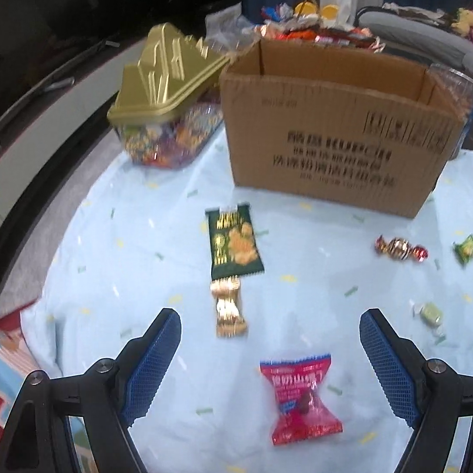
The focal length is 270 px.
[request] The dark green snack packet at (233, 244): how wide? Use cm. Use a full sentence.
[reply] The breadth of the dark green snack packet at (233, 244) is about 4.6 centimetres.
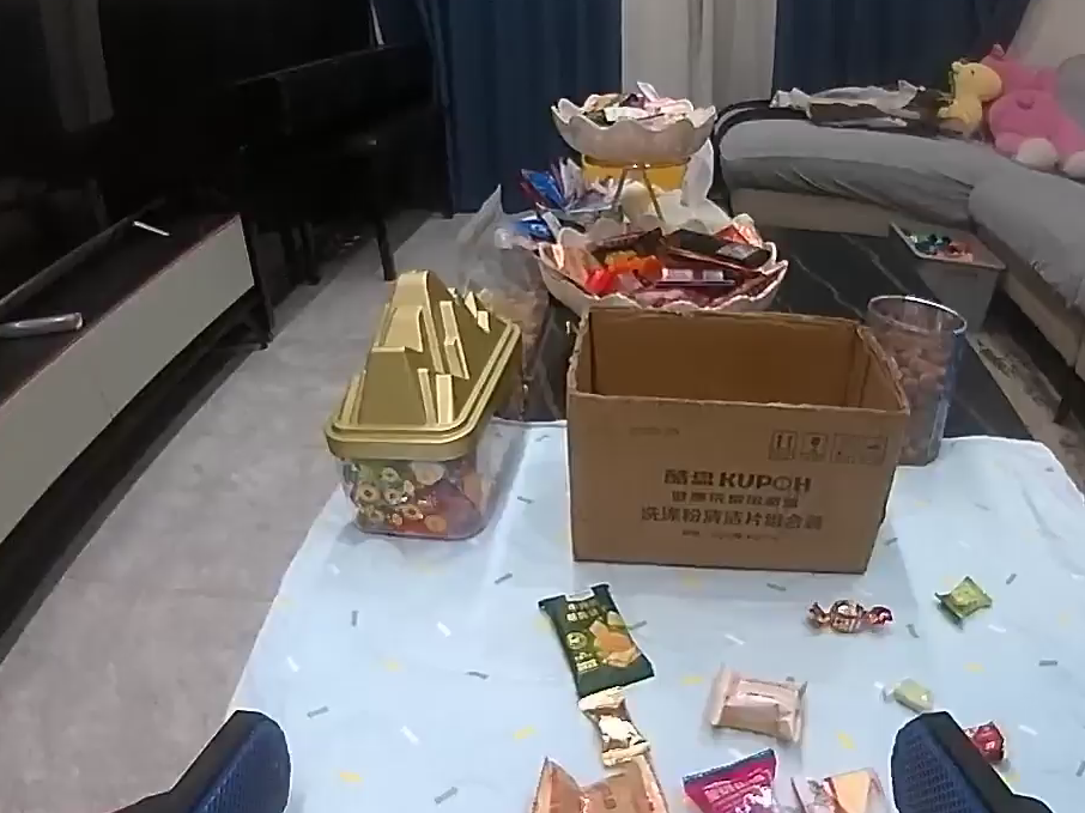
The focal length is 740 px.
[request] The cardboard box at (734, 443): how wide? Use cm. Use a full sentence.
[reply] The breadth of the cardboard box at (734, 443) is about 22.8 centimetres.
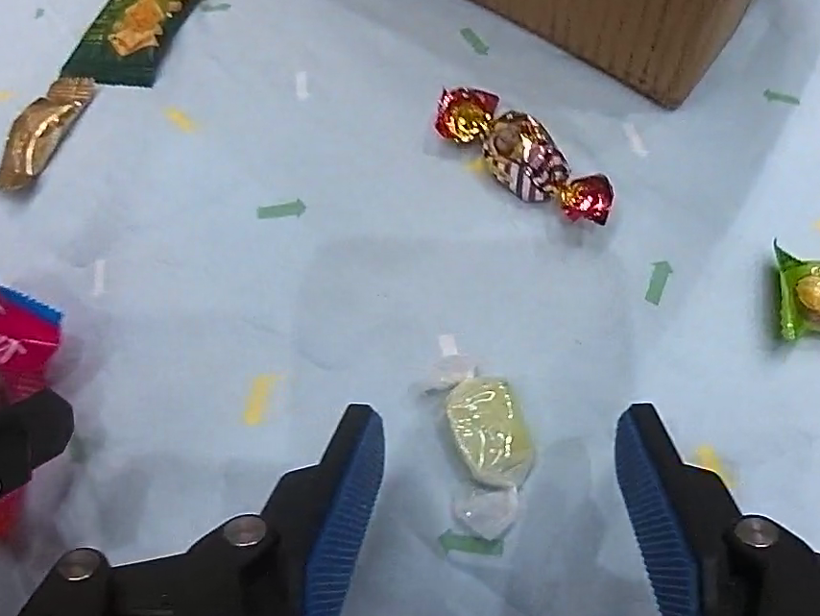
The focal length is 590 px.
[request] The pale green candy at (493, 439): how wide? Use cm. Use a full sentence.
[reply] The breadth of the pale green candy at (493, 439) is about 1.7 centimetres.
